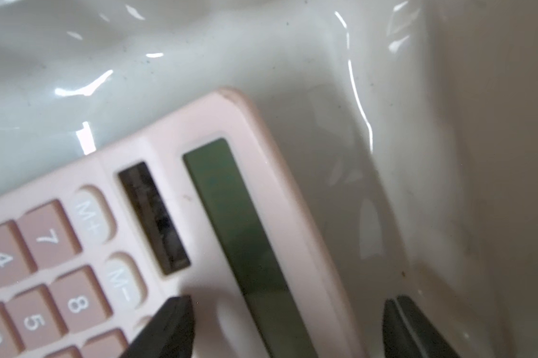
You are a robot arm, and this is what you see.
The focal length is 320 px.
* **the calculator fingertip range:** 9 cm
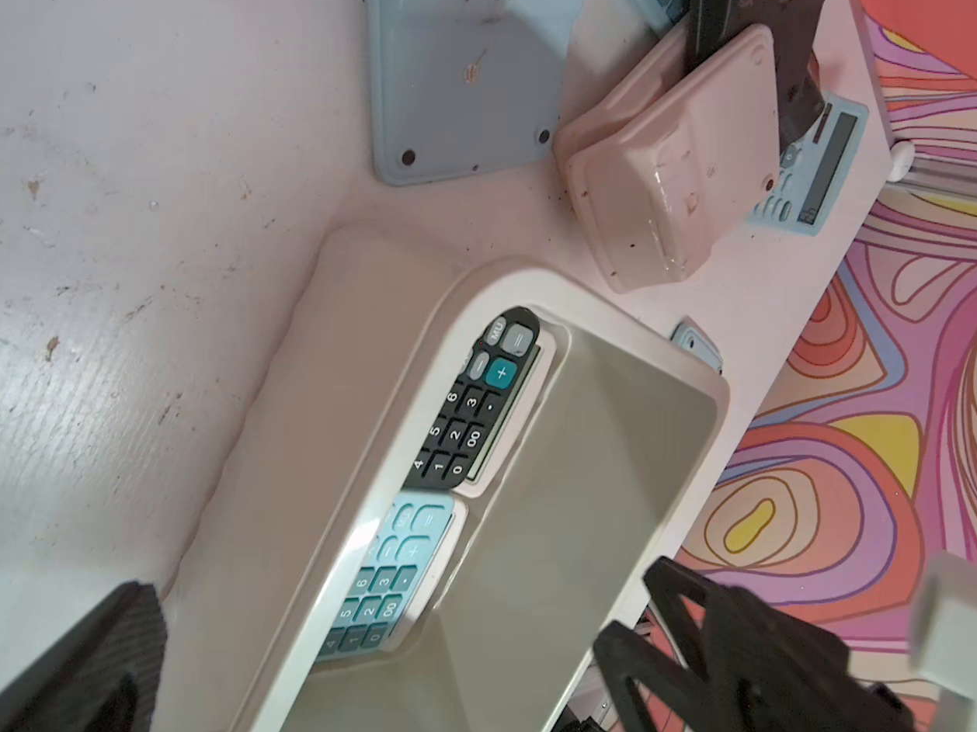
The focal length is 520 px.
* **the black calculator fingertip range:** 22 cm
